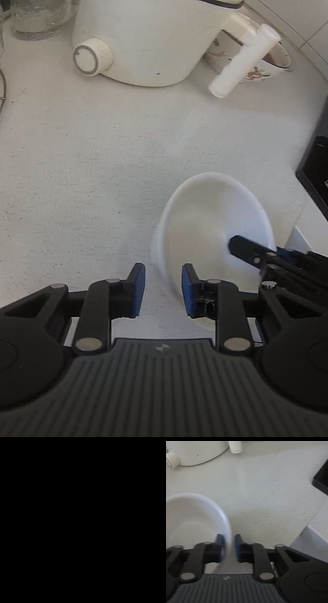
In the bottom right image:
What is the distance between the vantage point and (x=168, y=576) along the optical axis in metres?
0.051

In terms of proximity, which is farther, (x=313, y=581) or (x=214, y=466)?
(x=214, y=466)

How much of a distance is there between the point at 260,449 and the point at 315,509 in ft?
0.591

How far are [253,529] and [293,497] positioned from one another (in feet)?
0.266

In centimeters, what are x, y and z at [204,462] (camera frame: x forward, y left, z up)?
(27.1, 9.4, 13.3)

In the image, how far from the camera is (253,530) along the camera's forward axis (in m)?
0.183

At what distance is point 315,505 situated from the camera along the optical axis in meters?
0.188

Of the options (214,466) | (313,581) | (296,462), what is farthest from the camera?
(214,466)

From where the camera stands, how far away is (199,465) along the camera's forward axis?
27.0cm

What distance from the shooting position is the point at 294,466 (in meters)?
0.231

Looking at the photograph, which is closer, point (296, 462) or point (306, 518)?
point (306, 518)

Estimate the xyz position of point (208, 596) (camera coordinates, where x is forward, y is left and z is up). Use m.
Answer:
(0.044, 0.013, -0.029)

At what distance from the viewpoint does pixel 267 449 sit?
10.43 inches

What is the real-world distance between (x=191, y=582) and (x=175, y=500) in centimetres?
12.1

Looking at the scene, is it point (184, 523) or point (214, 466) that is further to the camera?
point (214, 466)

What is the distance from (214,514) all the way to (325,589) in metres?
0.129

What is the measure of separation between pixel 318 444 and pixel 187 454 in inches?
12.32

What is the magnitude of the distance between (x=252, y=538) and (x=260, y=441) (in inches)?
9.51

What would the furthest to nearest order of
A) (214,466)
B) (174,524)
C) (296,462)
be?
(214,466) → (296,462) → (174,524)

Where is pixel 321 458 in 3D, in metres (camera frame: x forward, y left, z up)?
(0.236, -0.166, 0.129)

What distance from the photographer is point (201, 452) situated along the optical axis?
0.797 feet

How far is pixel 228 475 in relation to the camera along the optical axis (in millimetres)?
241

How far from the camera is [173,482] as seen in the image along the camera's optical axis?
0.256 meters
